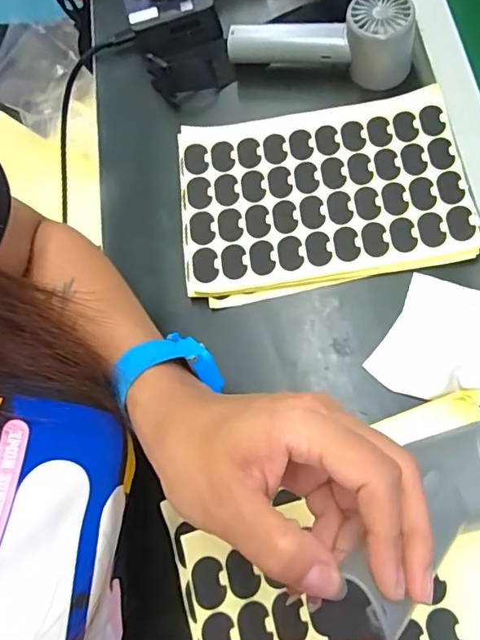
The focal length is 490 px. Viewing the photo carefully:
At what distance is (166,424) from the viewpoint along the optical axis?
0.733 ft

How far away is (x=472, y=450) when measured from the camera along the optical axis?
0.825 feet

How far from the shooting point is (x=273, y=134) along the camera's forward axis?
0.415 meters

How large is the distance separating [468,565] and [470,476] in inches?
3.42

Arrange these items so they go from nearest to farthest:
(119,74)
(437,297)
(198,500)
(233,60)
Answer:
(198,500) → (437,297) → (233,60) → (119,74)

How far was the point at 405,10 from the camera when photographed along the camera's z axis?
1.221 ft

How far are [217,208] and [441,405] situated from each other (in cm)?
23.0

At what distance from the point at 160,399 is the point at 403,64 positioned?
36.6 centimetres

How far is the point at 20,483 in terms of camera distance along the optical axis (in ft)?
0.683

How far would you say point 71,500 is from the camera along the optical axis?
22.2 cm

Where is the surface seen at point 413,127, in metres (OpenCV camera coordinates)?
(0.147, -0.160, 0.388)

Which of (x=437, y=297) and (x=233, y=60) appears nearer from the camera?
(x=437, y=297)

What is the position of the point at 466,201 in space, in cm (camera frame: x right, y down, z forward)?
(17.7, -9.2, 35.5)

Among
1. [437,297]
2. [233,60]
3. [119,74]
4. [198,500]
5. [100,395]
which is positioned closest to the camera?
[198,500]

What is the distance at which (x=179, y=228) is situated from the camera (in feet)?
1.363

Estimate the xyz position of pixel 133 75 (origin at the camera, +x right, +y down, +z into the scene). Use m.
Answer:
(-0.093, -0.231, 0.483)

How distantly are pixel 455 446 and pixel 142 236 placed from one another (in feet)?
0.951

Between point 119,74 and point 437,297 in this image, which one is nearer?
point 437,297

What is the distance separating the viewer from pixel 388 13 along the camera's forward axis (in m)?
0.377

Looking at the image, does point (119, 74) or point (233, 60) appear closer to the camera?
point (233, 60)

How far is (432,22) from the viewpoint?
1.423ft

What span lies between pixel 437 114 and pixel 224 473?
340mm

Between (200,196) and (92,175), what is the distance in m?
0.490
